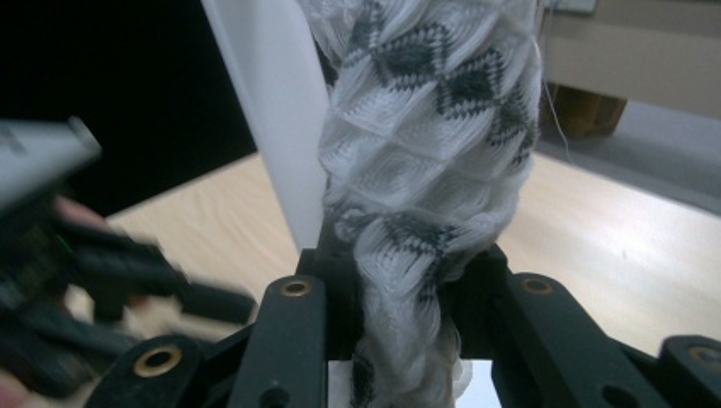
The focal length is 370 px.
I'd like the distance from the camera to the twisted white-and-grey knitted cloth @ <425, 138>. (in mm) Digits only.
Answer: 69
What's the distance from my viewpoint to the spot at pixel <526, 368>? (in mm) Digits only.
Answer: 61
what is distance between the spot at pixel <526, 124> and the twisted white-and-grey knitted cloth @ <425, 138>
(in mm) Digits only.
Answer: 20
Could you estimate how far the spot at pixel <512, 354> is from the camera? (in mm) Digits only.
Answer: 66
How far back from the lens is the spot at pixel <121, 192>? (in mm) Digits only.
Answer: 1055
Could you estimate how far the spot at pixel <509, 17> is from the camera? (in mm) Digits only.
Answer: 63
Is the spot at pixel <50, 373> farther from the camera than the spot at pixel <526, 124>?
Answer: yes
